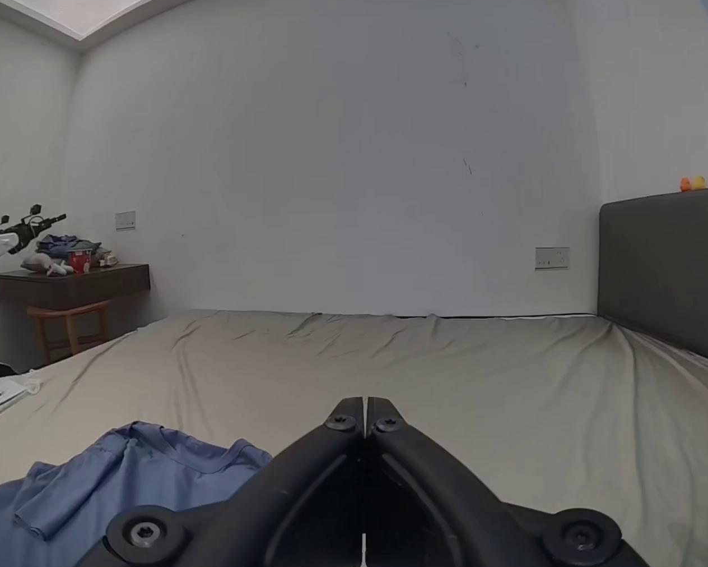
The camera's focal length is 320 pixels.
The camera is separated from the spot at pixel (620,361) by 67.9 centimetres.
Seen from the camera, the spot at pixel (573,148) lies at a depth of 114.0 centimetres.
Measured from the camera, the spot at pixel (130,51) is 133.1 centimetres away.
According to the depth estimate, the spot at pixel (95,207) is 150.1 centimetres from the camera.
